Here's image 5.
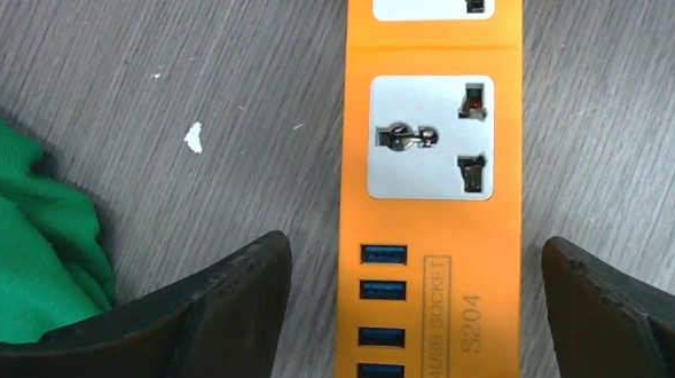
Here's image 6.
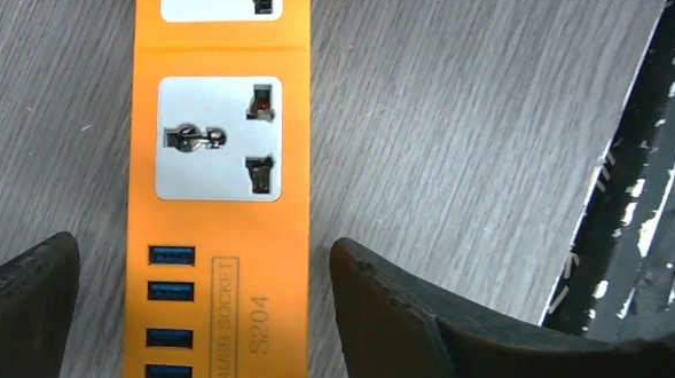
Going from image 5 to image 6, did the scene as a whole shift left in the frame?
Yes.
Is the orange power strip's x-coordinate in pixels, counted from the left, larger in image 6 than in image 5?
No.
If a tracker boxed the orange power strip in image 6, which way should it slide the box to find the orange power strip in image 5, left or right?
Right.
